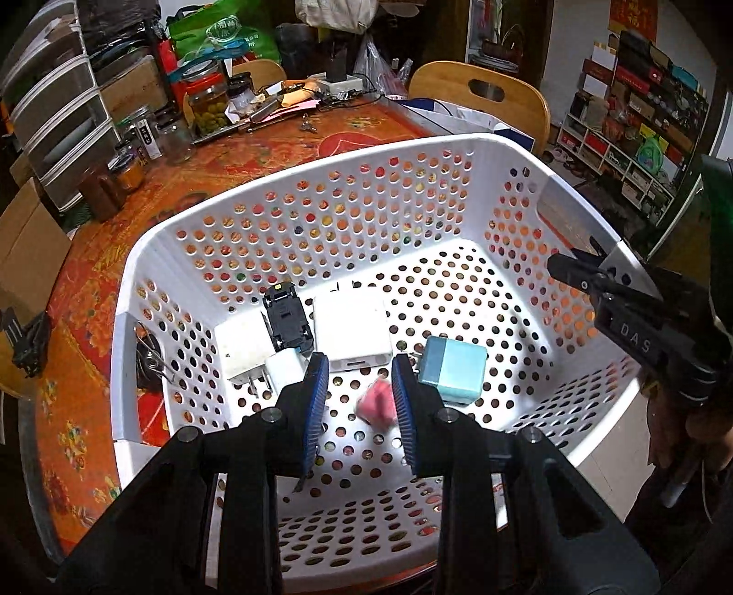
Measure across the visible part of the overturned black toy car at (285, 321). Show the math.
Physical span ≈ 3.3 cm
Edges: (267, 328), (306, 315)
Span in the image = sqrt((306 - 267)^2 + (328 - 315)^2) = 41 px
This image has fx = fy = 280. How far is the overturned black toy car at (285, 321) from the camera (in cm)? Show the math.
Depth = focal length * physical span / span in the image = 280 * 3.3 / 41 = 22.5 cm
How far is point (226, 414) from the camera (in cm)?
18.8
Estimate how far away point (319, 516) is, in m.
0.135
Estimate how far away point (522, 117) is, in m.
0.483
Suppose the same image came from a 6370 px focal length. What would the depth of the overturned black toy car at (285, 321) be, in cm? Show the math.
Depth = focal length * physical span / span in the image = 6370 * 3.3 / 41 = 512.7 cm
